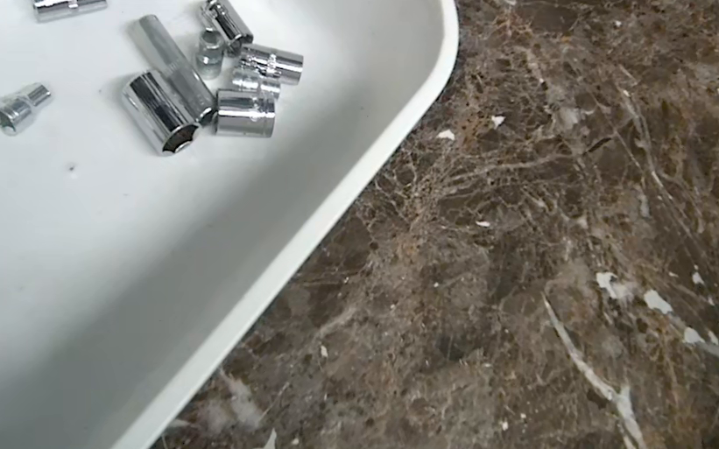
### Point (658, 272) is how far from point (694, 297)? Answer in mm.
19 mm

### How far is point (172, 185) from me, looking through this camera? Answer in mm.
209 mm

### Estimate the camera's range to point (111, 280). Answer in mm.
193 mm

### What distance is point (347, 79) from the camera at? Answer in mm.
235 mm

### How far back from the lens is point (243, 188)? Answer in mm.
215 mm

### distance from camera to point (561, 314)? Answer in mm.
241 mm

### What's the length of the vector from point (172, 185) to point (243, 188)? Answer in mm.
25 mm

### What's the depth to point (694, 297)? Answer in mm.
263 mm

